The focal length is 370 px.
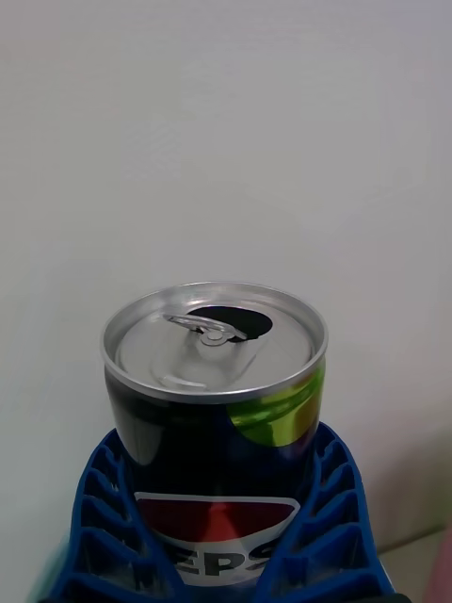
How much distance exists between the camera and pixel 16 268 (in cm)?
17.6

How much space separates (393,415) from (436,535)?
0.716ft

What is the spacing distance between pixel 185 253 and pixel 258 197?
0.050m

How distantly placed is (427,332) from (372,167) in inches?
5.48

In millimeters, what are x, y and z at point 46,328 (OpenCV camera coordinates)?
(-93, 13, 192)

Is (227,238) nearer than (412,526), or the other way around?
(227,238)

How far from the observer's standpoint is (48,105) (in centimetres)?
15.6

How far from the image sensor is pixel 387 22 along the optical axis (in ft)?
0.599

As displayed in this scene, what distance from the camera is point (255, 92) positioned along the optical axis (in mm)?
177

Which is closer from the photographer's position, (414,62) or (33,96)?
(33,96)

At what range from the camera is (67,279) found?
0.609 feet

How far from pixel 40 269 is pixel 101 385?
7.5cm

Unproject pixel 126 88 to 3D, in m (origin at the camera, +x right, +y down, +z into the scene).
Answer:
(-0.043, -0.095, 0.161)

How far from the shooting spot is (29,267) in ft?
0.584

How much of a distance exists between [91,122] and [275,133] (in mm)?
88

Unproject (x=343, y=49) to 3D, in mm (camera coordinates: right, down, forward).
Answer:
(59, -126, 181)

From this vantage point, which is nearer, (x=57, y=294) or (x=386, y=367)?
(x=57, y=294)

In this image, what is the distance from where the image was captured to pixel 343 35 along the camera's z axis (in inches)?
7.04

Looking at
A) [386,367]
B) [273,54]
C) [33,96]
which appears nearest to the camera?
[33,96]

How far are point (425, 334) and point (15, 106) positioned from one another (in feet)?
0.950

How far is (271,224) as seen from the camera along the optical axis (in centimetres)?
20.6

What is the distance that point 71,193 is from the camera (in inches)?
6.73

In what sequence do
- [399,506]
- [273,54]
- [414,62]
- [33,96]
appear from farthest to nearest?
[399,506]
[414,62]
[273,54]
[33,96]
